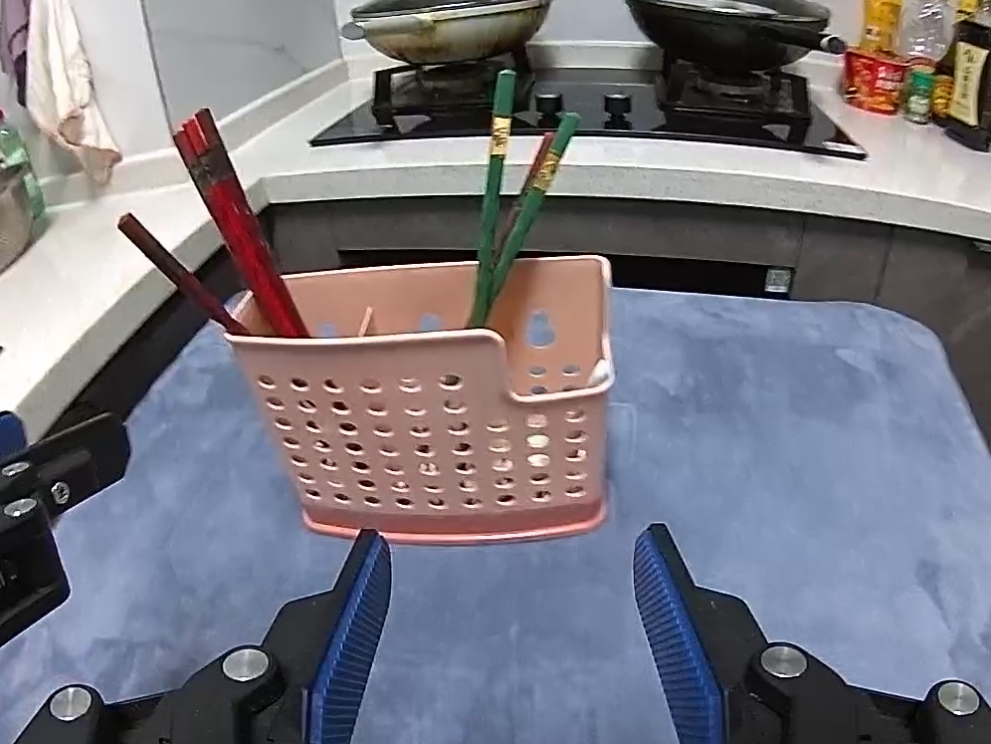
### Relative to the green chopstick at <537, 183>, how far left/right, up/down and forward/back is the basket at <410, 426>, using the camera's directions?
left: 6.1 centimetres, down: 11.2 centimetres and forward: 2.4 centimetres

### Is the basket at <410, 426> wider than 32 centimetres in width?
no

